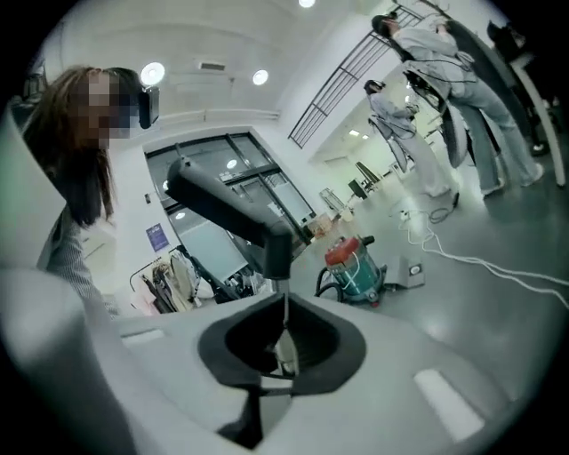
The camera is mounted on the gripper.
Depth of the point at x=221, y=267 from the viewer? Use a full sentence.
The camera is separated from the point at x=221, y=267 by 2.51 metres.

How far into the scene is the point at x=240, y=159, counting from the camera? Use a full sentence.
The point at x=240, y=159 is at a depth of 3.80 metres.

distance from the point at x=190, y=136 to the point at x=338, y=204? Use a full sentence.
Going straight from the point at x=190, y=136 to the point at x=338, y=204 covers 5.11 metres.

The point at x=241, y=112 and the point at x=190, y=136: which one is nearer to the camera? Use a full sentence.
Of the point at x=241, y=112 and the point at x=190, y=136, the shallower in depth is the point at x=190, y=136.

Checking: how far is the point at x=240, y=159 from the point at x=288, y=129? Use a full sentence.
The actual distance between the point at x=240, y=159 and the point at x=288, y=129 is close to 2.55 metres.

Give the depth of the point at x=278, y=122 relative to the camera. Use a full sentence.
The photo places the point at x=278, y=122 at a depth of 4.74 metres.

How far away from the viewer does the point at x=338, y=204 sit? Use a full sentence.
Seen from the camera, the point at x=338, y=204 lies at a depth of 4.31 metres.

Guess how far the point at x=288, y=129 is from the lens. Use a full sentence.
The point at x=288, y=129 appears at a camera distance of 4.65 metres.

